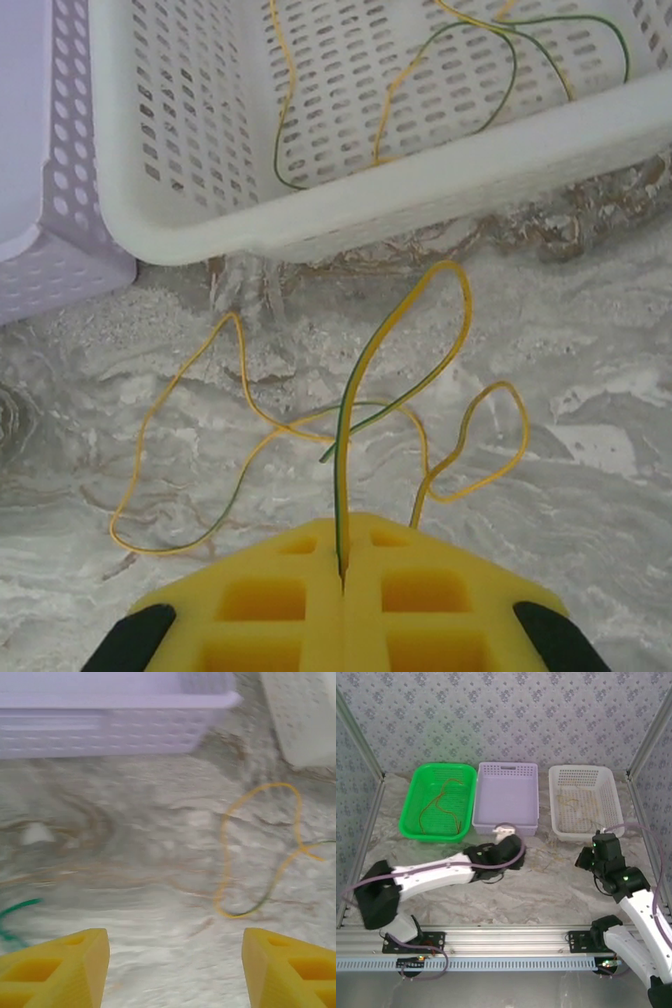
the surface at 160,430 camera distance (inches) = 11.6
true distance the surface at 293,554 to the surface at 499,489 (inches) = 7.2
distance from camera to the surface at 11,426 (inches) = 12.7
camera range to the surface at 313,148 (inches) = 12.0
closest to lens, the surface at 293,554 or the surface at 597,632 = surface at 293,554
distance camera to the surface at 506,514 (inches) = 9.2
